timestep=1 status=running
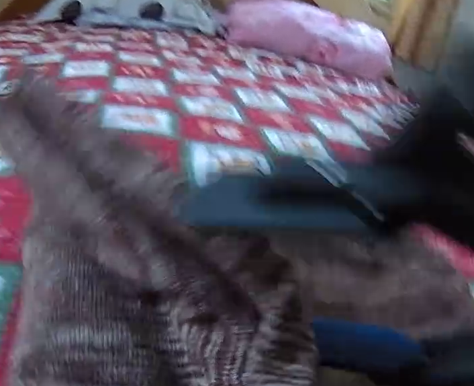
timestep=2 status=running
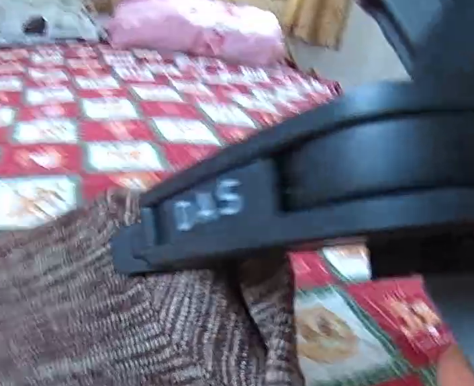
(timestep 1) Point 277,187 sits 0.097 m from the camera.
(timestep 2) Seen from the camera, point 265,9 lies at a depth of 1.645 m.
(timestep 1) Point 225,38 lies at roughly 1.291 m from the camera.
